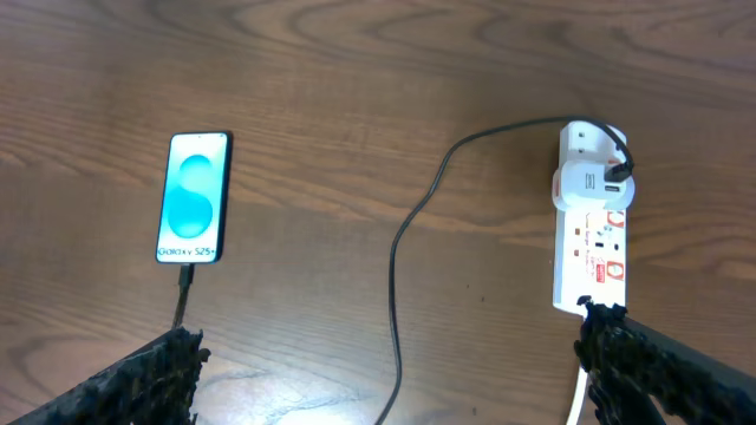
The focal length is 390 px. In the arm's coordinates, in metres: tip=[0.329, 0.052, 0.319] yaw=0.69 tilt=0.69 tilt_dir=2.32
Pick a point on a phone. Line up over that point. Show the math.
Phone: at (195, 193)
Where the gripper would land: (391, 323)
Error right in the image: about -0.227 m
Error up in the image: about 0.145 m
Image right, in the arm's axes = (cos(yaw), sin(yaw)) = (cos(0.69), sin(0.69)) = (0.771, 0.637)
Image up, in the arm's axes = (-sin(yaw), cos(yaw)) = (-0.637, 0.771)
Move = error right * image right + error up * image up = -0.227 * (0.771, 0.637) + 0.145 * (-0.637, 0.771) = (-0.267, -0.033) m
New position = tip + move = (0.329, 0.052) + (-0.267, -0.033) = (0.062, 0.019) m
Length of the move = sqrt((-0.267)^2 + (-0.033)^2) = 0.269 m
Lined up already (within 0.02 m)? 0.269 >= 0.02, so no
